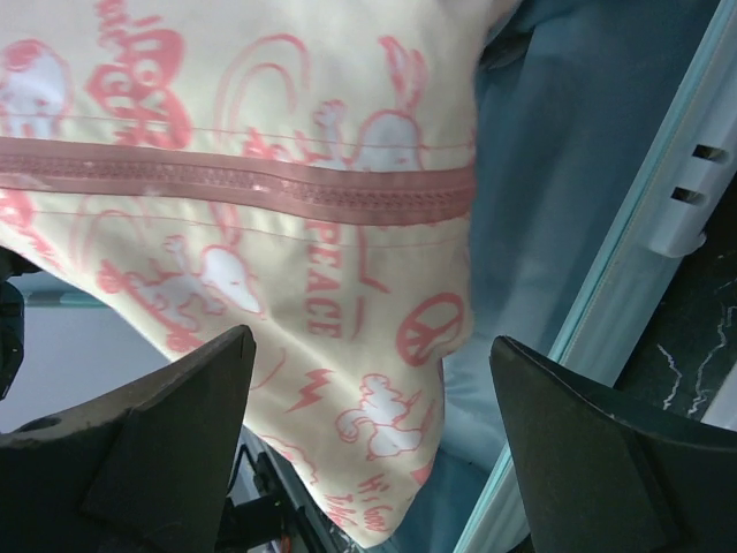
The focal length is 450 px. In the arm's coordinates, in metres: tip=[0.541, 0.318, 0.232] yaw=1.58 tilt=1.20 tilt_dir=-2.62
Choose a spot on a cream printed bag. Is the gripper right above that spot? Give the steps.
Cream printed bag: pixel (219, 164)
Where the gripper would land: (427, 337)
Gap right in the image ≈ -0.024 m
Gap up in the image ≈ 0.058 m
Image right, in the arm's axes = (cos(yaw), sin(yaw)) = (cos(1.58), sin(1.58)) = (-0.009, 1.000)
Image up, in the arm's axes = (-sin(yaw), cos(yaw)) = (-1.000, -0.009)
Move = gap right × image right + gap up × image up = -0.024 × (-0.009, 1.000) + 0.058 × (-1.000, -0.009) = (-0.058, -0.025) m
Goal = tip + move = (0.541, 0.318) + (-0.058, -0.025) = (0.483, 0.293) m
Distance to move = √((-0.058)² + (-0.025)²) = 0.063 m
Lined up (within 0.02 m)? 0.063 ≥ 0.02, so no
